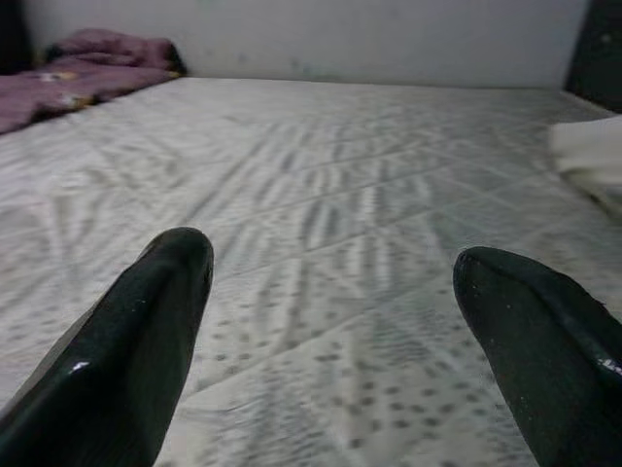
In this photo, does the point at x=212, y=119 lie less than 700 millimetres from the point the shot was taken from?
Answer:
No
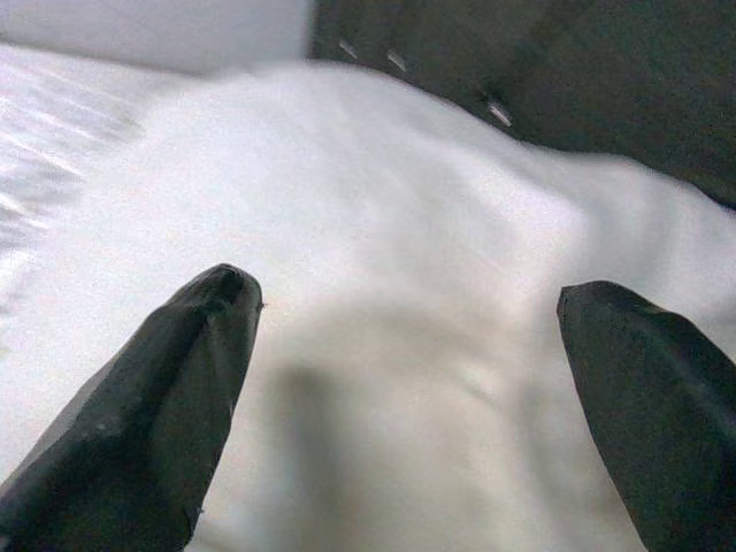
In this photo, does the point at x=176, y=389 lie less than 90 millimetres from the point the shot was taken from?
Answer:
Yes
